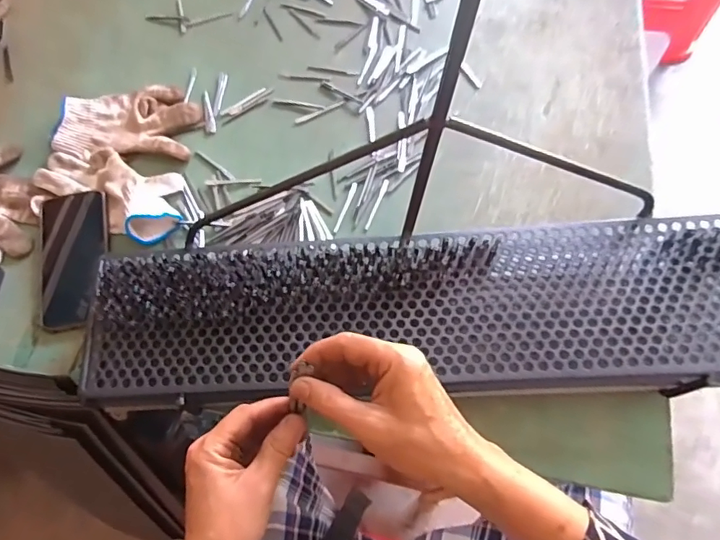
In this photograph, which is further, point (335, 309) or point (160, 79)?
point (160, 79)

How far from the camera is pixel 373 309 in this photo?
0.463 metres

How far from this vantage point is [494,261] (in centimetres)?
48.7

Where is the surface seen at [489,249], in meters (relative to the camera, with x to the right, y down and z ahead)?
(0.112, -0.016, 0.488)

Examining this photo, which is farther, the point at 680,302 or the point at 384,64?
the point at 384,64

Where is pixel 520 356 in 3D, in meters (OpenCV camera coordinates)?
(0.130, 0.074, 0.449)

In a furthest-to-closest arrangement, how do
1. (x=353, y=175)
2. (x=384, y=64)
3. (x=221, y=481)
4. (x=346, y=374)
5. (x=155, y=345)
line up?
(x=384, y=64) → (x=353, y=175) → (x=155, y=345) → (x=346, y=374) → (x=221, y=481)

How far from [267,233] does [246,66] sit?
0.843ft

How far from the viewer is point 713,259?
495 millimetres

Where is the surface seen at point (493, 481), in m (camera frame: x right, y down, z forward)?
(0.076, 0.124, 0.308)

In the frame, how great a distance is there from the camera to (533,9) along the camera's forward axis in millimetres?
732

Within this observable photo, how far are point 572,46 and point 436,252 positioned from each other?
0.387 metres

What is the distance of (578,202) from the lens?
59.9 cm

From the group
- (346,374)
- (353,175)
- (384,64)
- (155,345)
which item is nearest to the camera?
(346,374)

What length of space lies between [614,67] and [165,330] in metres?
0.614

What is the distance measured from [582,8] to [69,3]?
695 millimetres

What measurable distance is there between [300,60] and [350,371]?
0.482 meters

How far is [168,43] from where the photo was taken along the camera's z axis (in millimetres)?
688

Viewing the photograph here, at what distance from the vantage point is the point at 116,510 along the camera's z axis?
1.021 meters

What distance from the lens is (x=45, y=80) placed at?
2.095ft

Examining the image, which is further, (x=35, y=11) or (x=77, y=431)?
(x=35, y=11)

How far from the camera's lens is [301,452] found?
56.8 cm

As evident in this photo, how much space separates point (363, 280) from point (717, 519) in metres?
0.970
